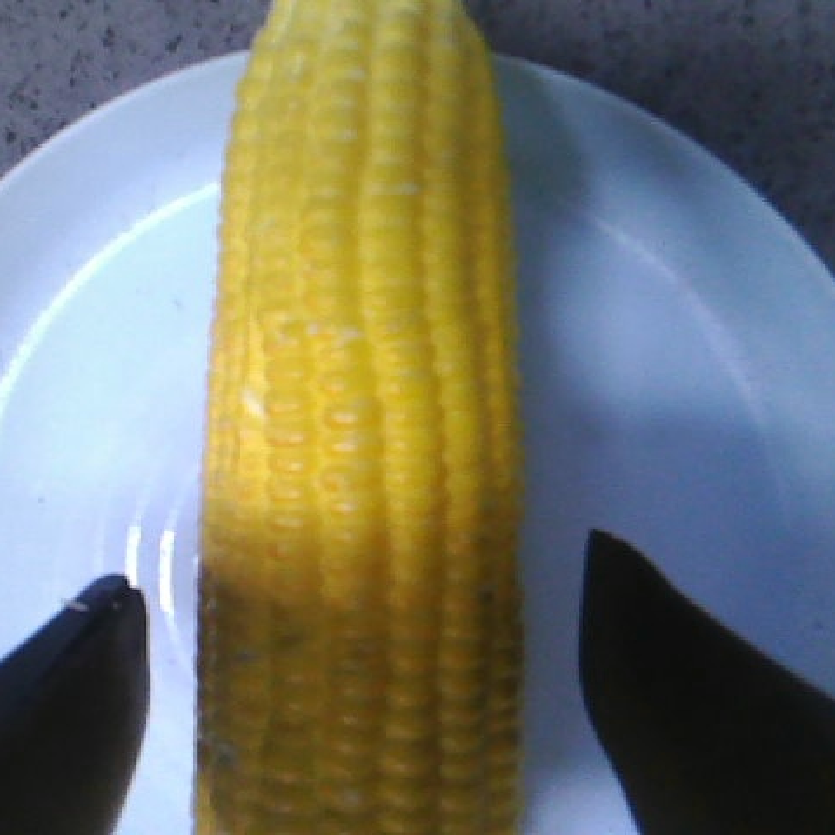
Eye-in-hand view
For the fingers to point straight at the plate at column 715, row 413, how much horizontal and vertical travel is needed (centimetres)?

right by 5.7, up by 1.8

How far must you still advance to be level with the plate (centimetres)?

3.6

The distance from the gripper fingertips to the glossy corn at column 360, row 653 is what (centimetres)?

0.8

